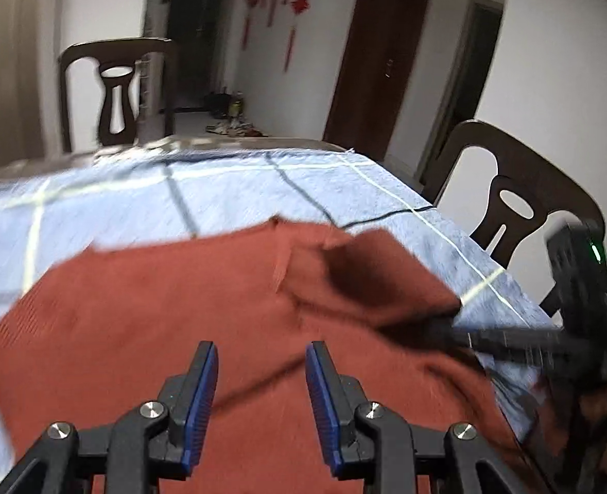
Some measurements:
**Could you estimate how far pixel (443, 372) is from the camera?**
0.2 metres

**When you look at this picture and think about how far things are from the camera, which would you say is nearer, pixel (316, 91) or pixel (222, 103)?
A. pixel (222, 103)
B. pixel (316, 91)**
B

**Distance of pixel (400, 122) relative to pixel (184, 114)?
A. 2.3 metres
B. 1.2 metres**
A

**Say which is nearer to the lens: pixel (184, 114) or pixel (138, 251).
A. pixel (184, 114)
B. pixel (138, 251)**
B

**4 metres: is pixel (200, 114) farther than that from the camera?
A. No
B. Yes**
A

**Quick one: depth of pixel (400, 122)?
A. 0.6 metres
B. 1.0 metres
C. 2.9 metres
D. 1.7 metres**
C

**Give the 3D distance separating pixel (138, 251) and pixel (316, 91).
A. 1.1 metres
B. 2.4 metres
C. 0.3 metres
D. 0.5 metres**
B

